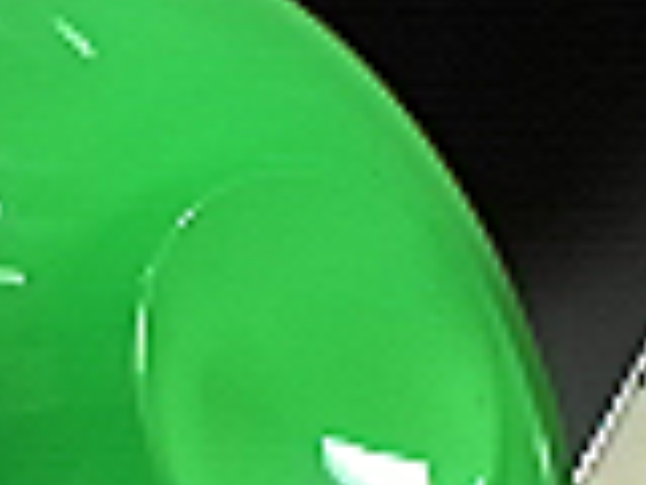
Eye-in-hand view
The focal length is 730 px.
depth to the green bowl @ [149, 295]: 19.7 cm.
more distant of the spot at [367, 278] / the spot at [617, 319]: The spot at [617, 319].
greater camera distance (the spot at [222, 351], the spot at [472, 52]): The spot at [472, 52].
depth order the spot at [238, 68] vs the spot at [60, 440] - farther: The spot at [60, 440].
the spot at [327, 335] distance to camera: 17.8 cm.
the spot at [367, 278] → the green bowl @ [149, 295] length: 6.3 cm.
